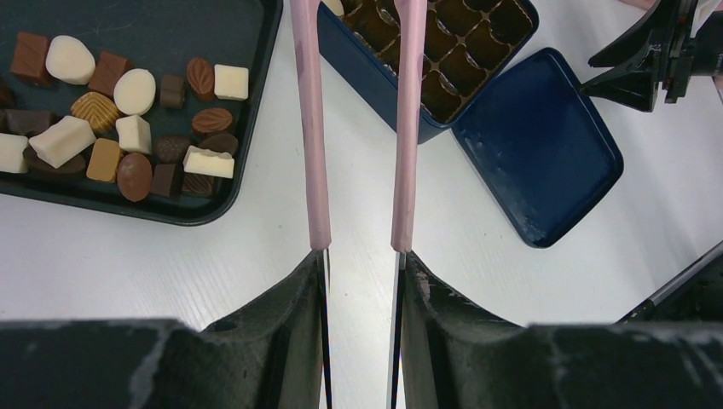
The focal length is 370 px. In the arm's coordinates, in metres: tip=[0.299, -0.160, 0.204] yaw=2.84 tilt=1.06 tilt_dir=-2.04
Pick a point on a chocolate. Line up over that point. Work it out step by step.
Chocolate: at (28, 68)
Going straight down, the gripper lands at: (303, 257)
Offset right in the image ≈ -0.206 m
Offset up in the image ≈ 0.138 m
Image right, in the arm's axes = (cos(yaw), sin(yaw)) = (cos(2.84), sin(2.84)) = (-0.955, 0.297)
Image up, in the arm's axes = (-sin(yaw), cos(yaw)) = (-0.297, -0.955)
Move = offset right × image right + offset up × image up = -0.206 × (-0.955, 0.297) + 0.138 × (-0.297, -0.955) = (0.156, -0.193) m
New position = tip + move = (0.299, -0.160) + (0.156, -0.193) = (0.455, -0.353) m
Length of the move = √(0.156² + (-0.193)²) = 0.248 m
Lined up to begin with (within 0.02 m)? 0.248 ≥ 0.02, so no
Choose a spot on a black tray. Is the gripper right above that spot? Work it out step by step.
Black tray: at (159, 31)
Going straight down, the gripper lands at: (303, 257)
Offset right in the image ≈ -0.128 m
Offset up in the image ≈ 0.192 m
Image right, in the arm's axes = (cos(yaw), sin(yaw)) = (cos(2.84), sin(2.84)) = (-0.955, 0.297)
Image up, in the arm's axes = (-sin(yaw), cos(yaw)) = (-0.297, -0.955)
Move = offset right × image right + offset up × image up = -0.128 × (-0.955, 0.297) + 0.192 × (-0.297, -0.955) = (0.065, -0.221) m
New position = tip + move = (0.299, -0.160) + (0.065, -0.221) = (0.364, -0.381) m
Length of the move = √(0.065² + (-0.221)²) = 0.230 m
Lined up (within 0.02 m)? 0.230 ≥ 0.02, so no
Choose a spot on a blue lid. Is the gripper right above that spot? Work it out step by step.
Blue lid: at (533, 135)
Going straight down, the gripper lands at: (303, 257)
Offset right in the image ≈ 0.263 m
Offset up in the image ≈ 0.138 m
Image right, in the arm's axes = (cos(yaw), sin(yaw)) = (cos(2.84), sin(2.84)) = (-0.955, 0.297)
Image up, in the arm's axes = (-sin(yaw), cos(yaw)) = (-0.297, -0.955)
Move = offset right × image right + offset up × image up = 0.263 × (-0.955, 0.297) + 0.138 × (-0.297, -0.955) = (-0.292, -0.054) m
New position = tip + move = (0.299, -0.160) + (-0.292, -0.054) = (0.007, -0.214) m
Length of the move = √((-0.292)² + (-0.054)²) = 0.297 m
Lined up (within 0.02 m)? 0.297 ≥ 0.02, so no
